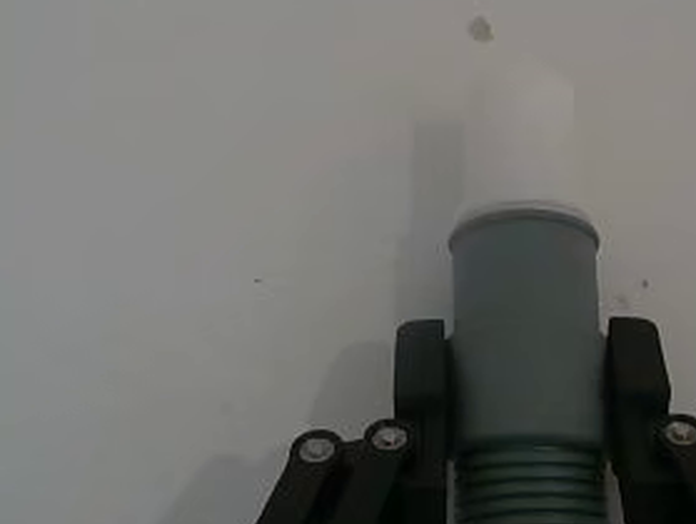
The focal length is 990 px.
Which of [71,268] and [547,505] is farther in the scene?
[71,268]

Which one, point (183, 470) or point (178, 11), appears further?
point (178, 11)

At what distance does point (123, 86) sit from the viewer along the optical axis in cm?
20.1

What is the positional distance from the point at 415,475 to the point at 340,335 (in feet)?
0.139

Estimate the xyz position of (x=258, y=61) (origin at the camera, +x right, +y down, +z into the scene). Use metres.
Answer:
(-0.017, -0.040, 0.201)

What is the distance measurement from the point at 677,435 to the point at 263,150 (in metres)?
0.096

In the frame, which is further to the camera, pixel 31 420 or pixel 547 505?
pixel 31 420

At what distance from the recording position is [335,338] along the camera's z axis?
17.8 cm

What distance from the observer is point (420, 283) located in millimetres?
180

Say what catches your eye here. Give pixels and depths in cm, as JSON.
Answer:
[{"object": "table", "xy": [73, 16], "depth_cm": 20.8}]

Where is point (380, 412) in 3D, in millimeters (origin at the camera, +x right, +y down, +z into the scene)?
(6, 26, 172)

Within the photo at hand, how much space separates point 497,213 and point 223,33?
7.5cm

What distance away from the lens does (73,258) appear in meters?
0.188

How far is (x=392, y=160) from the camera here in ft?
0.623

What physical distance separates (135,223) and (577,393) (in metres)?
0.089

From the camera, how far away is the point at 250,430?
173 mm

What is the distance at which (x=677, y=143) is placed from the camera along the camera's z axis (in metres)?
0.186

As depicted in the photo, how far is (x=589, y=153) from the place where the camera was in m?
0.186
